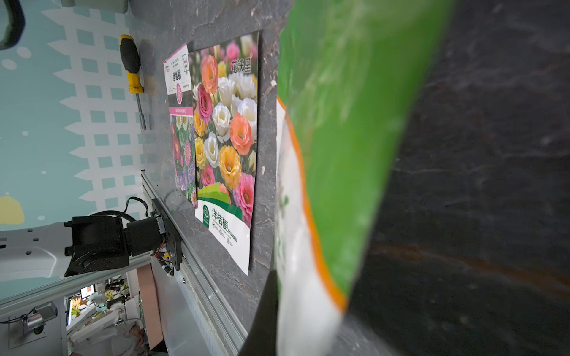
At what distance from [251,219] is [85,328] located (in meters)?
1.35

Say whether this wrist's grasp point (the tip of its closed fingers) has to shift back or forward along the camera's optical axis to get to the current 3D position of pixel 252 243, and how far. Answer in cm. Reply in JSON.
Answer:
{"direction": "forward", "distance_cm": 7.0}

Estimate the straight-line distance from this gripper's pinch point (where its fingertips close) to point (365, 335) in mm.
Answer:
46

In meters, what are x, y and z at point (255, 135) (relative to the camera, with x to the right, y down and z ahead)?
(-0.018, -0.025, 0.140)

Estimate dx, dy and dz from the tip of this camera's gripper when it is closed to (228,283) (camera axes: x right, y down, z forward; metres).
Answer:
(-0.057, 0.061, 0.121)

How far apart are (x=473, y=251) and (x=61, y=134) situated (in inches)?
30.62

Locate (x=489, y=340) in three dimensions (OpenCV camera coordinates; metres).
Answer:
(0.066, 0.050, 0.063)

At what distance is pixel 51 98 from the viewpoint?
487mm

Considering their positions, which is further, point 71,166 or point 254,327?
point 71,166

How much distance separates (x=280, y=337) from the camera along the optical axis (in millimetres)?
62

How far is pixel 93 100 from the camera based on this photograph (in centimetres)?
53.6

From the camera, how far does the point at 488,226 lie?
6.0 centimetres

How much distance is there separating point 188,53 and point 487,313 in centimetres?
26.8

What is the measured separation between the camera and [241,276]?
190 millimetres

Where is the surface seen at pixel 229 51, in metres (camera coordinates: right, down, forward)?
(-0.038, -0.085, 0.150)

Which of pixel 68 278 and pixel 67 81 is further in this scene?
pixel 68 278

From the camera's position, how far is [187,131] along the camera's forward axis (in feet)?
0.82

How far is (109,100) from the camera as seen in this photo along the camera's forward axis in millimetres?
558

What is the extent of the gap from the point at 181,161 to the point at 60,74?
493 millimetres

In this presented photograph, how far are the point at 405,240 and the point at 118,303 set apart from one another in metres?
1.46

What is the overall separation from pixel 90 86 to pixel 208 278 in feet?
1.95

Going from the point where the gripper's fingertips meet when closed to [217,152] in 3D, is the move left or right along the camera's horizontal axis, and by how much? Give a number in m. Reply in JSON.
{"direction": "left", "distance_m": 0.061}

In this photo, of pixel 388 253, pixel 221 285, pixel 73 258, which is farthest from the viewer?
pixel 73 258

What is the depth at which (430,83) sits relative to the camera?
0.07 meters

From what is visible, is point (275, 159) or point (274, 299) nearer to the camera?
point (274, 299)

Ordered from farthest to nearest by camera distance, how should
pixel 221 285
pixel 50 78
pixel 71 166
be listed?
pixel 71 166 > pixel 50 78 > pixel 221 285

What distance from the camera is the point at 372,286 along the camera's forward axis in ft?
0.29
